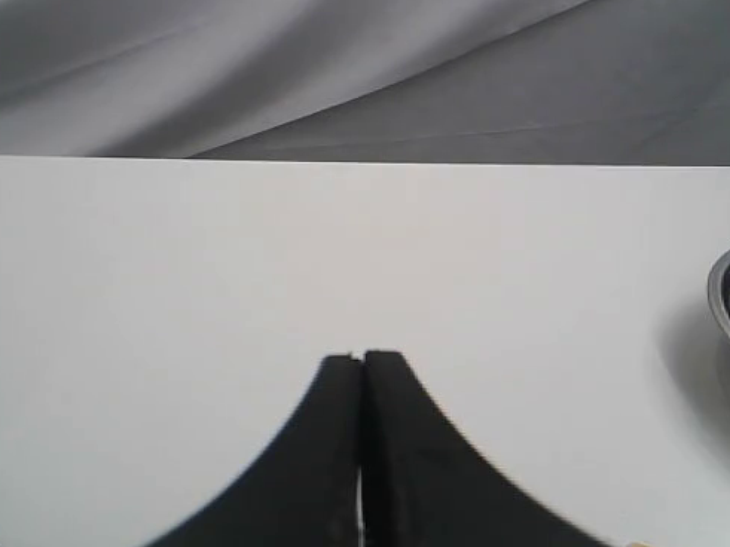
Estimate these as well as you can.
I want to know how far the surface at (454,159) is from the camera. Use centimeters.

116.8 cm or so.

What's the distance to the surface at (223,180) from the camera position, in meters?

I'd say 0.659 m.

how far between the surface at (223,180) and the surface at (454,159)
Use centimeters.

Close to 58.5 cm.

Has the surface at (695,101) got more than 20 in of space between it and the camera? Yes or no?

Yes

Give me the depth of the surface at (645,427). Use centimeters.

I'd estimate 38.5 cm.

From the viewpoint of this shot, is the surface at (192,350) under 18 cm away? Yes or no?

No

